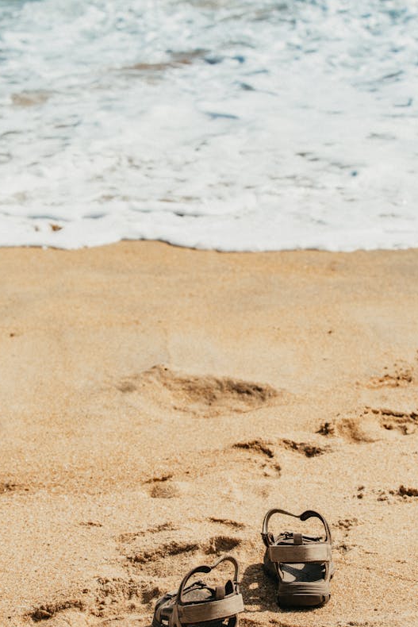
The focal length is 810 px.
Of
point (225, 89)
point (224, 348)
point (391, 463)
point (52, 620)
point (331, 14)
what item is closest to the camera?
point (52, 620)

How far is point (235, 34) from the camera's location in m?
8.20

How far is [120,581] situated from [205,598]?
30cm

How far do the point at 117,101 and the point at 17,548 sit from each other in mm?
4824

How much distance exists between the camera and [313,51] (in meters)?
7.72

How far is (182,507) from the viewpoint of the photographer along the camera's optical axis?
2.64 m

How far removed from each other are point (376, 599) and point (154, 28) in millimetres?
7299

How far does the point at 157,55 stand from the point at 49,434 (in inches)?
214

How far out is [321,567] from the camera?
2281 mm

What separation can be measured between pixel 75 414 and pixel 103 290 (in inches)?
41.9

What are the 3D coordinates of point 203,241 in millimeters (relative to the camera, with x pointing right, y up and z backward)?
(-32, 410, -4659)

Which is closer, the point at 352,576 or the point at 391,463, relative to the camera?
the point at 352,576

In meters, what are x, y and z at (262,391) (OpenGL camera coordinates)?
(0.22, -0.32, -3.33)

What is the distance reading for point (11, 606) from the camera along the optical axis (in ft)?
7.39

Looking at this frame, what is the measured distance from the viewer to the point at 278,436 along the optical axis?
3023mm

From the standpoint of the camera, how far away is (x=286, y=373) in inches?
136

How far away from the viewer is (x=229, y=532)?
2491 mm

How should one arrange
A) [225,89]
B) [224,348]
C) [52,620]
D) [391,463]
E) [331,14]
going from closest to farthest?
[52,620]
[391,463]
[224,348]
[225,89]
[331,14]

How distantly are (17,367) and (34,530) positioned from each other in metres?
1.09

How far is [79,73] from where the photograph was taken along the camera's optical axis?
24.0 feet

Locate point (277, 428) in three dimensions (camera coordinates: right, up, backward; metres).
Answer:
(0.26, -0.44, -3.08)

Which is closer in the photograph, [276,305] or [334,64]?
[276,305]

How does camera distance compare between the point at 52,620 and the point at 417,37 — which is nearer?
the point at 52,620
